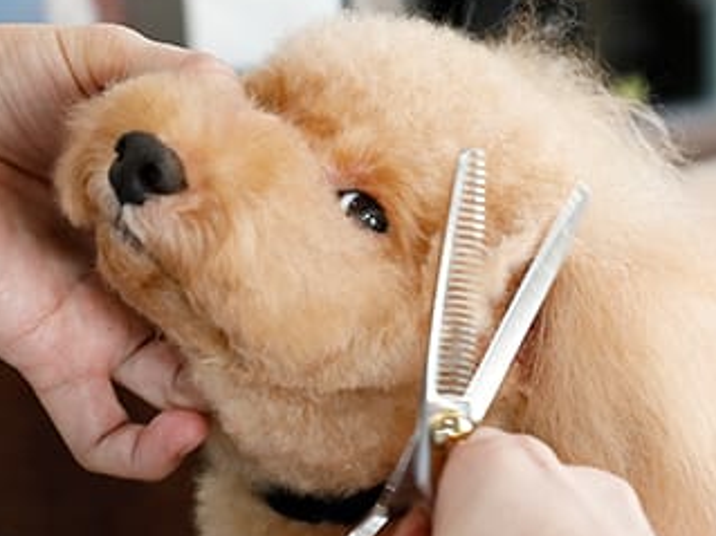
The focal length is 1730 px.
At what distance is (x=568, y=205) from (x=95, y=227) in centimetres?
18

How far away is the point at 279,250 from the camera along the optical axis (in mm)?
625

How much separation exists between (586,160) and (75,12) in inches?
29.6

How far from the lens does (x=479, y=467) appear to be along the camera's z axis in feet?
1.78

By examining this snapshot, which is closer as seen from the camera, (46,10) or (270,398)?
(270,398)

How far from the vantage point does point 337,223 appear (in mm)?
646

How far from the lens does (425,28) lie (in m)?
0.70

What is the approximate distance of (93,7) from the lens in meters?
1.35

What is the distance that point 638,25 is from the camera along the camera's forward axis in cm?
261

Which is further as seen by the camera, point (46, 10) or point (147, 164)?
point (46, 10)

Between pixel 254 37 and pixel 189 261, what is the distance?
2.59ft

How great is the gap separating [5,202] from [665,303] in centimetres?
27

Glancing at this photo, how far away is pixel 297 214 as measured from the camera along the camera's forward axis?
0.63 m

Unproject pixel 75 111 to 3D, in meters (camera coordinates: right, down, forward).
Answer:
(-0.11, -0.06, 0.67)

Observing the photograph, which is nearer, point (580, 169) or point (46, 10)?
point (580, 169)

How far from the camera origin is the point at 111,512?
1434 mm

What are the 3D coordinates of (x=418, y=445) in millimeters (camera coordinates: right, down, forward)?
(21, 61, 591)

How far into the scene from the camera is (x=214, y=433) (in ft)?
2.35

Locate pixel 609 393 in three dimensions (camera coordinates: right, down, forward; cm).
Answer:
(9, 5, 65)

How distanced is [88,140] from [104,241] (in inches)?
1.5

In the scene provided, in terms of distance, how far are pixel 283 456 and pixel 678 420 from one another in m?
0.16
